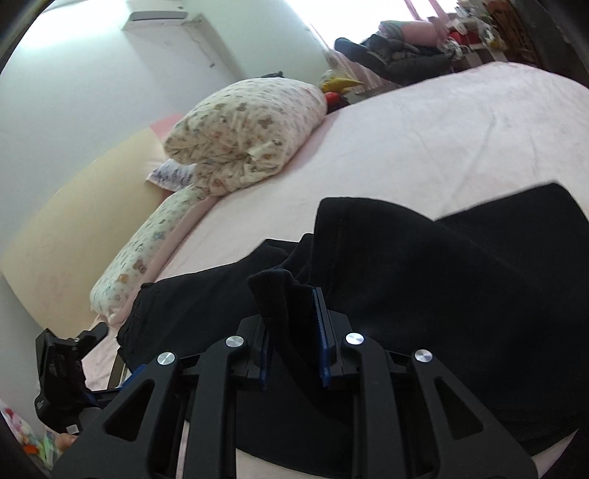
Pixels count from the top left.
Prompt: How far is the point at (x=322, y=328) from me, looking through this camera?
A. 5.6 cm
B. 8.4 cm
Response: B.

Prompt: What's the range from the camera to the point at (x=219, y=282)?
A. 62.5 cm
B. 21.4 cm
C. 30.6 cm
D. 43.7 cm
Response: C.

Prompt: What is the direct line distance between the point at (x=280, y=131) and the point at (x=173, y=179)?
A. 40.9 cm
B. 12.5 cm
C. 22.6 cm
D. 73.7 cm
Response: D.

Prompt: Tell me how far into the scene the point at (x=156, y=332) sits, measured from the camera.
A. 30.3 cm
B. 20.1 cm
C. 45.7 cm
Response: A.

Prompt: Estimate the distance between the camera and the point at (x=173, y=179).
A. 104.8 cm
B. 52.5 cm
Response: A.

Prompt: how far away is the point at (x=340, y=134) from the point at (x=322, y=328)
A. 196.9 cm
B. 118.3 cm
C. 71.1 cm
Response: C.

